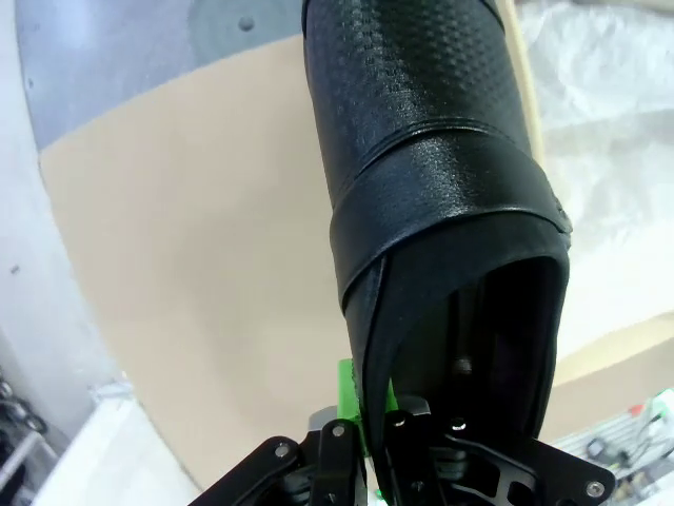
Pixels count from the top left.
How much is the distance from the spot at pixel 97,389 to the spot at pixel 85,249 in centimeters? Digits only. 167
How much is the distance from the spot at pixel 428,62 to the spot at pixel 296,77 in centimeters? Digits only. 26
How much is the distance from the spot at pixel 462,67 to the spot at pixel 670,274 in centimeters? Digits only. 37
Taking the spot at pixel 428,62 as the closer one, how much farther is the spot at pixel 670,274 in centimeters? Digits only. 20
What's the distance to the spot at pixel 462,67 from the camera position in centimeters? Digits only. 9
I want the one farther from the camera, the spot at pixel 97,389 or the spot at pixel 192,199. spot at pixel 97,389
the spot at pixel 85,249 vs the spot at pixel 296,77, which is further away spot at pixel 85,249
